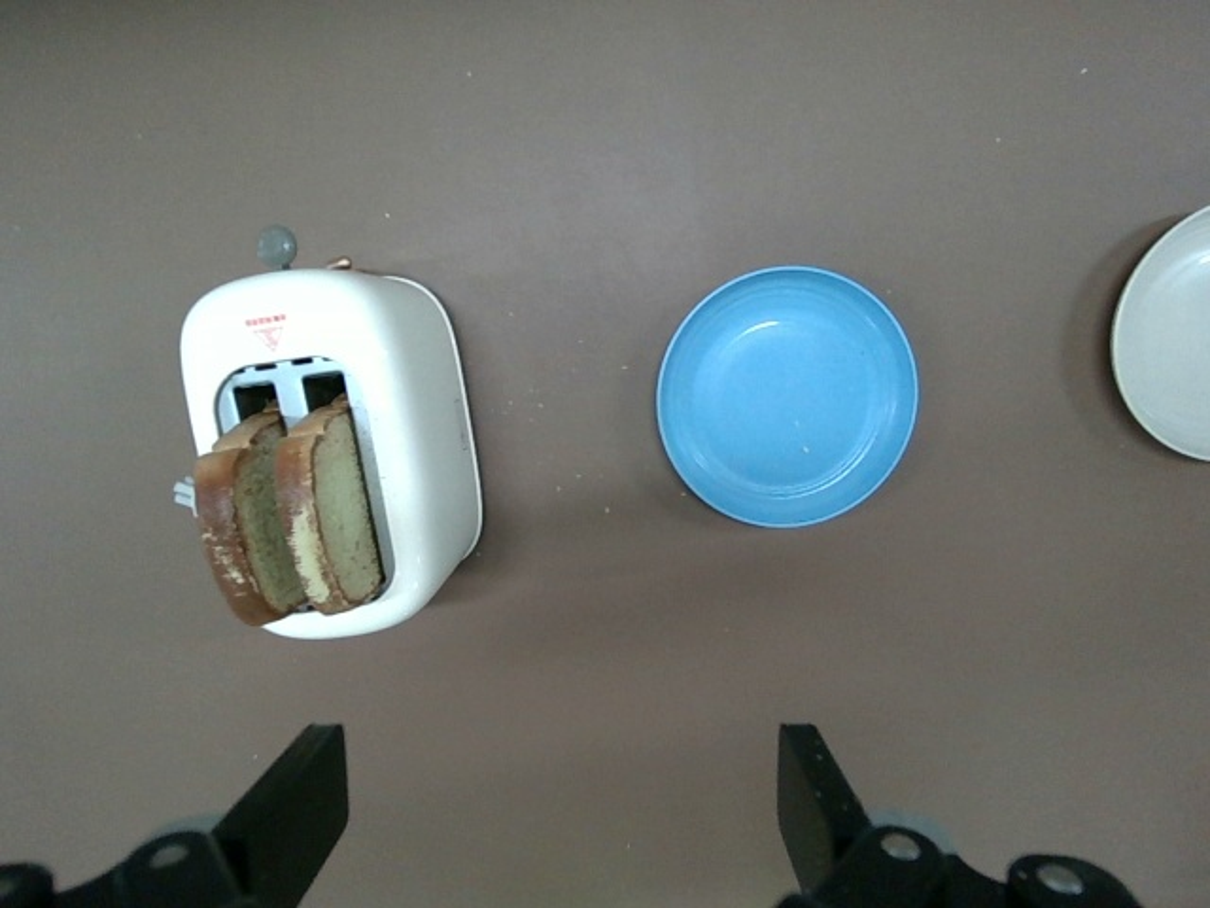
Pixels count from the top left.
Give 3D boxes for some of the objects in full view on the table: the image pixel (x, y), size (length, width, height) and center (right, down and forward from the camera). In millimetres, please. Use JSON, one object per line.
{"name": "blue plate", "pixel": [787, 396], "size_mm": [194, 193, 17], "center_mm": [140, -42, 570]}

